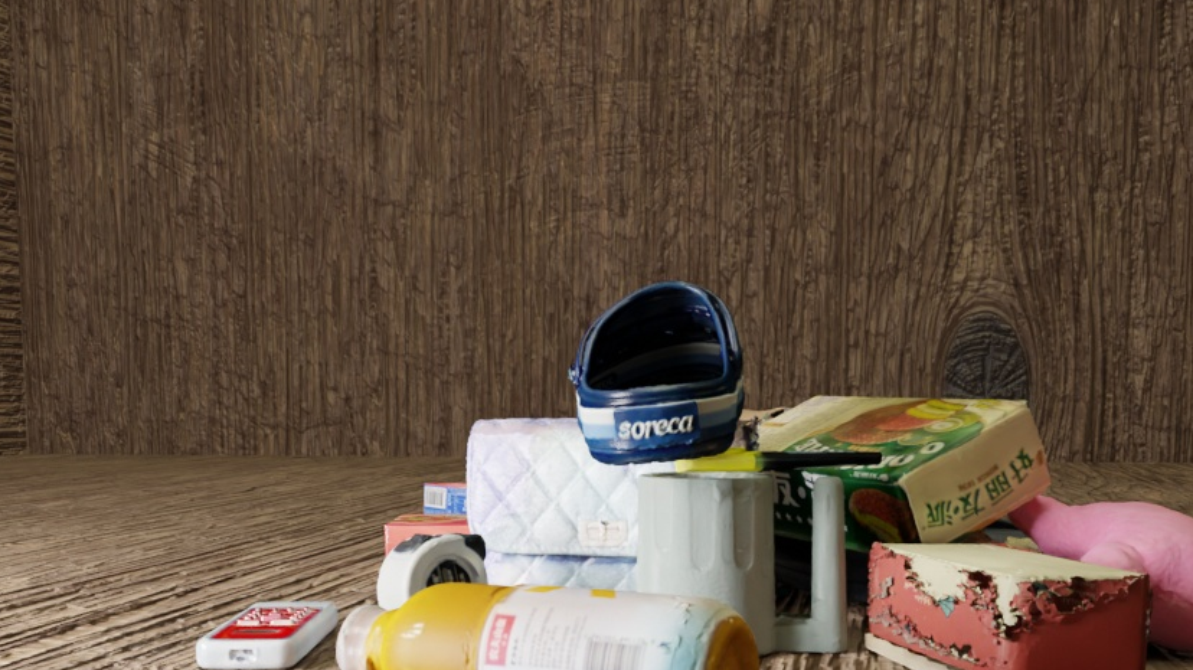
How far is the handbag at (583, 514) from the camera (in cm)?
88.7
